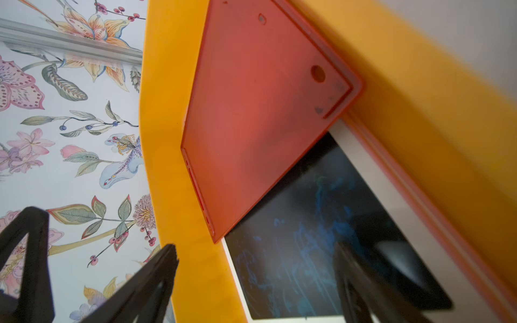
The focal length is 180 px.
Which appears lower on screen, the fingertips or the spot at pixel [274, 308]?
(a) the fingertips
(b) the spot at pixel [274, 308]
b
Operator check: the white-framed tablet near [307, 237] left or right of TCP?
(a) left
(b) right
b
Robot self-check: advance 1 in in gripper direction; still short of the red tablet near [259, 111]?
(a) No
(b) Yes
b
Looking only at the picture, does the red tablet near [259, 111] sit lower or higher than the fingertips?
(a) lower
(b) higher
b
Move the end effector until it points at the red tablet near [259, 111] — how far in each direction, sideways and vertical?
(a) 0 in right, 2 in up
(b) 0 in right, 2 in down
a
